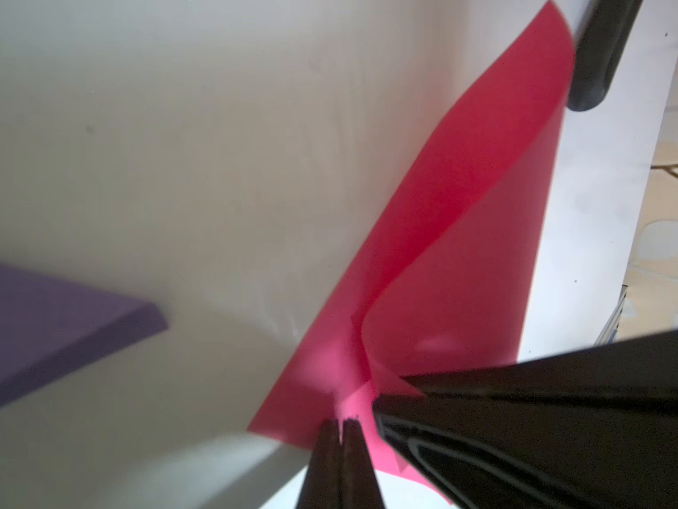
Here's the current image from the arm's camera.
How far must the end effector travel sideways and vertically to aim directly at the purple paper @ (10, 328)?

0.051 meters to the left and 0.060 meters up

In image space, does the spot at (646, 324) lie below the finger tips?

no

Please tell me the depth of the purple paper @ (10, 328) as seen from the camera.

0.046 meters

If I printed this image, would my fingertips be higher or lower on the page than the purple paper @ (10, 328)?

lower

